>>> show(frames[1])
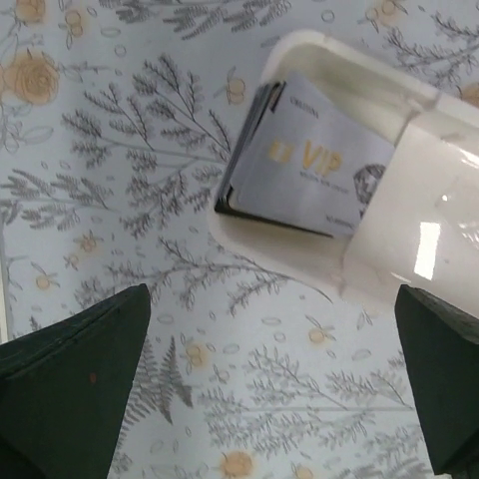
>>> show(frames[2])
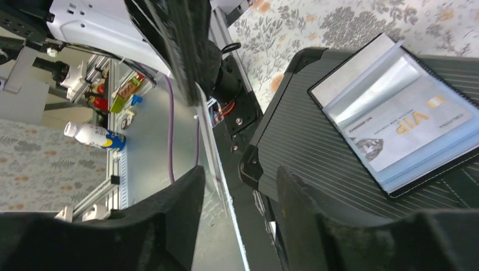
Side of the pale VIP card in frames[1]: right.
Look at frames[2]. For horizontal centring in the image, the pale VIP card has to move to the left.
